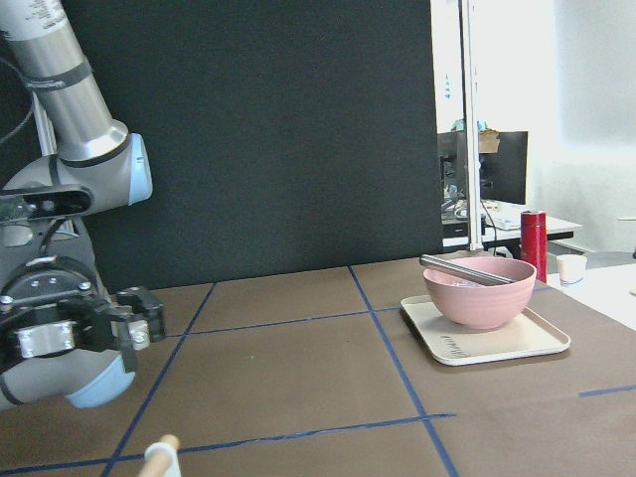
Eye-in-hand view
[request] What's the z-distance of the point at column 606, row 440 from the camera?
A. 51.0 cm
B. 27.3 cm
C. 95.1 cm
[reply] A
[request] What's the depth of the point at column 79, row 168 in this frame?
A. 40.0 cm
B. 12.3 cm
C. 72.1 cm
D. 22.2 cm
[reply] C
[request] What's the depth to the point at column 44, row 88?
A. 128.2 cm
B. 65.0 cm
[reply] B
[request] So how far away from us is the point at column 348, row 172 in this picture?
A. 13.4 cm
B. 62.1 cm
C. 28.9 cm
D. 133.5 cm
[reply] D
